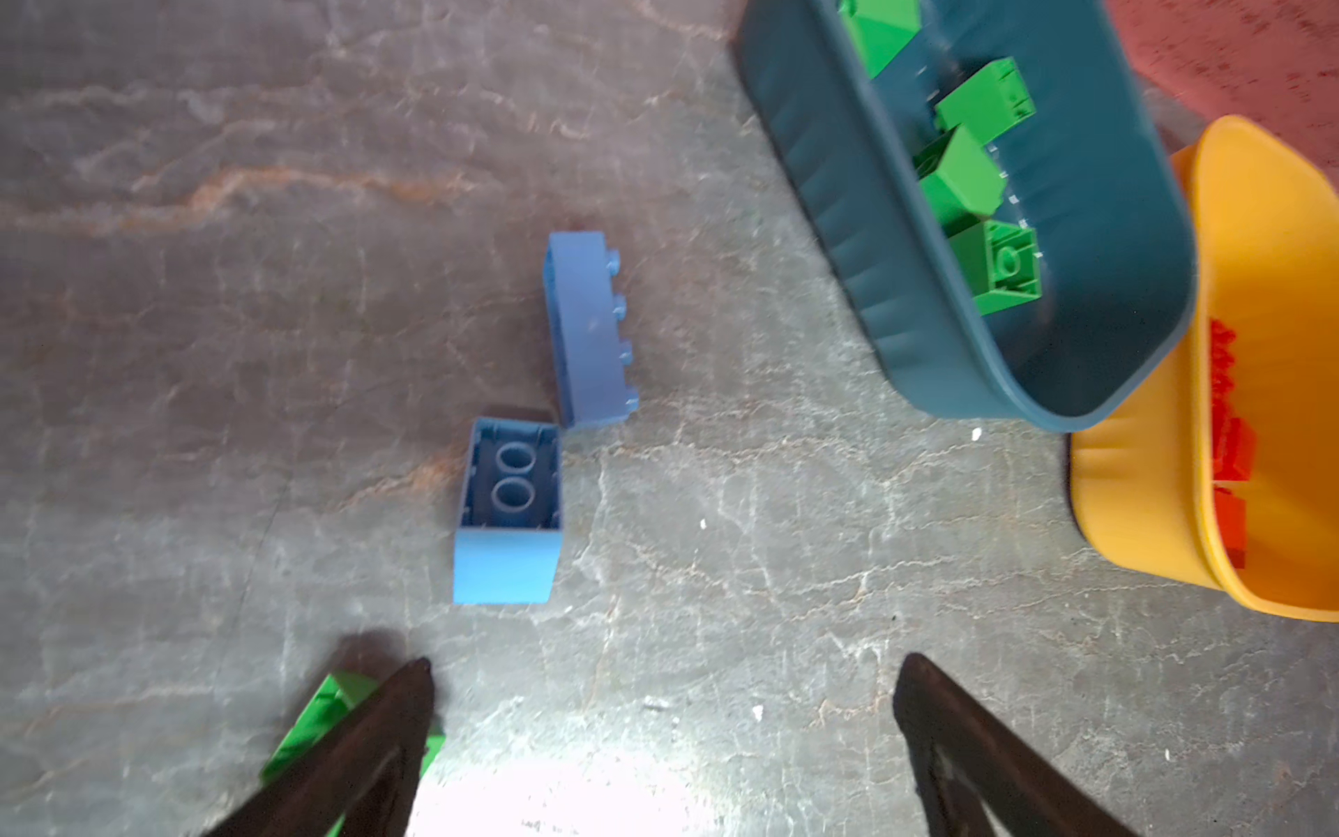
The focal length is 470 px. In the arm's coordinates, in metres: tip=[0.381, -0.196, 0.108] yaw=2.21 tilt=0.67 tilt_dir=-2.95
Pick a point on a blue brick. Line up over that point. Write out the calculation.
Blue brick: pixel (588, 309)
Spot straight below the gripper: (578, 588)
Offset right in the picture ≈ -0.005 m (measured parallel to the ground, though from here the point appears right of the landing spot)
Offset up in the picture ≈ 0.094 m
Picture right, in the arm's axes = (cos(yaw), sin(yaw)) = (cos(2.21), sin(2.21)) = (-0.597, 0.803)
Picture up, in the arm's axes = (-sin(yaw), cos(yaw)) = (-0.803, -0.597)
Move = offset right × picture right + offset up × picture up = -0.005 × (-0.597, 0.803) + 0.094 × (-0.803, -0.597) = (-0.072, -0.060) m
Target = tip + move = (0.381, -0.196) + (-0.072, -0.060) = (0.309, -0.256) m
Length of the move = √((-0.072)² + (-0.060)²) = 0.094 m
Lined up before moving (within 0.02 m)? 0.094 ≥ 0.02, so no
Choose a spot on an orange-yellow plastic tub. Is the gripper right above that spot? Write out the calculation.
Orange-yellow plastic tub: pixel (1146, 498)
Spot straight below the gripper: (578, 588)
Offset right in the picture ≈ 0.279 m
Offset up in the picture ≈ 0.029 m
Picture right, in the arm's axes = (cos(yaw), sin(yaw)) = (cos(2.21), sin(2.21)) = (-0.597, 0.803)
Picture up, in the arm's axes = (-sin(yaw), cos(yaw)) = (-0.803, -0.597)
Move = offset right × picture right + offset up × picture up = 0.279 × (-0.597, 0.803) + 0.029 × (-0.803, -0.597) = (-0.190, 0.207) m
Target = tip + move = (0.381, -0.196) + (-0.190, 0.207) = (0.191, 0.011) m
Length of the move = √((-0.190)² + 0.207²) = 0.281 m
Lined up (within 0.02 m)? 0.281 ≥ 0.02, so no
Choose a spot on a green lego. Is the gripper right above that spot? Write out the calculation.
Green lego: pixel (987, 102)
Spot straight below the gripper: (578, 588)
Offset right in the picture ≈ 0.199 m
Offset up in the picture ≈ 0.217 m
Picture right, in the arm's axes = (cos(yaw), sin(yaw)) = (cos(2.21), sin(2.21)) = (-0.597, 0.803)
Picture up, in the arm's axes = (-sin(yaw), cos(yaw)) = (-0.803, -0.597)
Move = offset right × picture right + offset up × picture up = 0.199 × (-0.597, 0.803) + 0.217 × (-0.803, -0.597) = (-0.293, 0.030) m
Target = tip + move = (0.381, -0.196) + (-0.293, 0.030) = (0.088, -0.166) m
Length of the move = √((-0.293)² + 0.030²) = 0.295 m
Lined up (within 0.02 m)? 0.295 ≥ 0.02, so no
